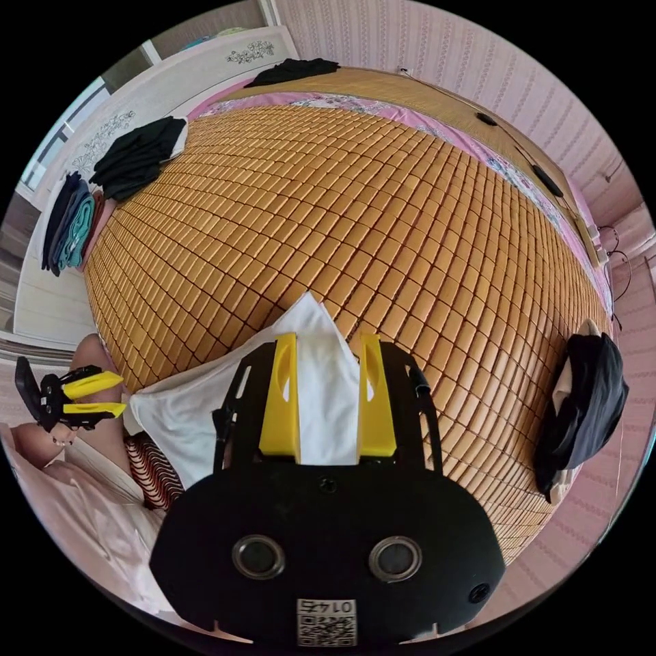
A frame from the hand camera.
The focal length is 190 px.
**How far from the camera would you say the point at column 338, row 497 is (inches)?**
Roughly 1.6 in from the viewpoint.

